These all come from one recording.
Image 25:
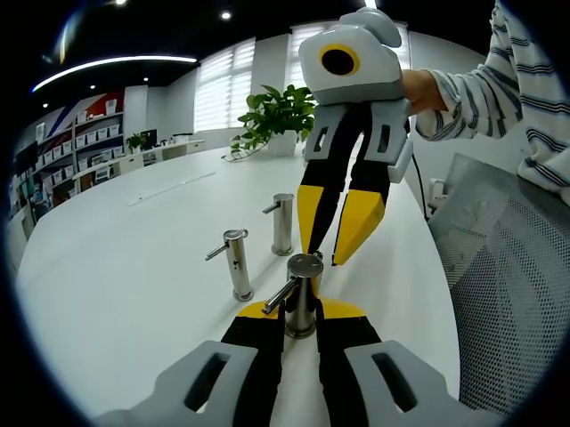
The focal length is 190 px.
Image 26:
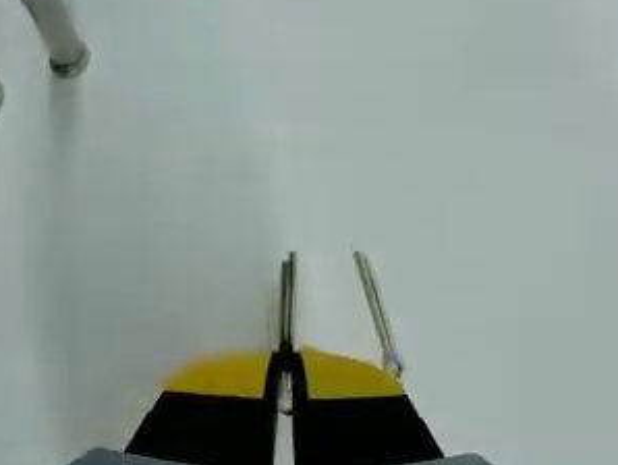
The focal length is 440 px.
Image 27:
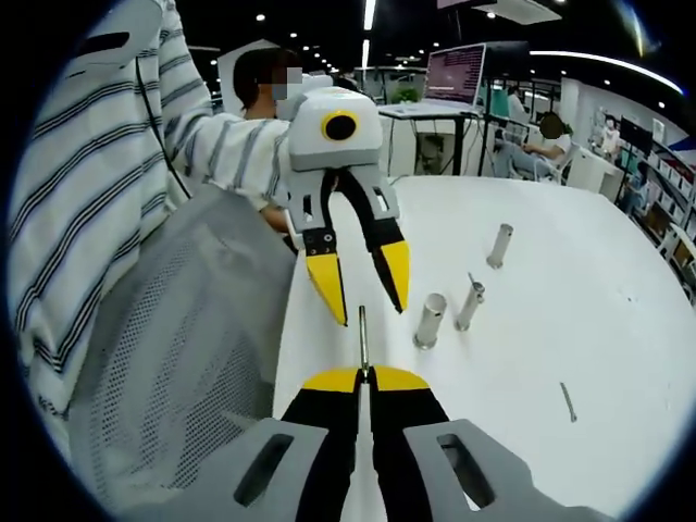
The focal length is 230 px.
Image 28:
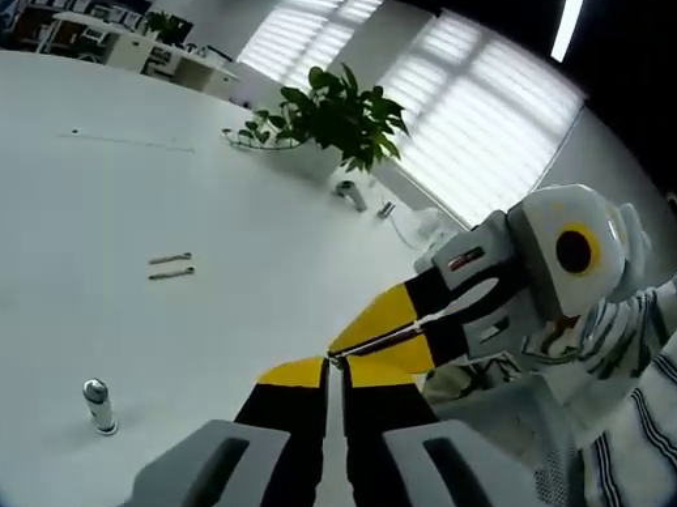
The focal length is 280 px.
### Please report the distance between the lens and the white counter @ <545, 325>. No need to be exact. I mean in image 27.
8 inches.

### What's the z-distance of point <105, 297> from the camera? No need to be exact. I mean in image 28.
6 inches.

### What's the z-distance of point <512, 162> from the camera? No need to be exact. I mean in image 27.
61 inches.

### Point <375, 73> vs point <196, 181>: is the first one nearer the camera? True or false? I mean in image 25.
True.

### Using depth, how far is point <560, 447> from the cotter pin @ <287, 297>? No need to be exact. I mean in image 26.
6 inches.

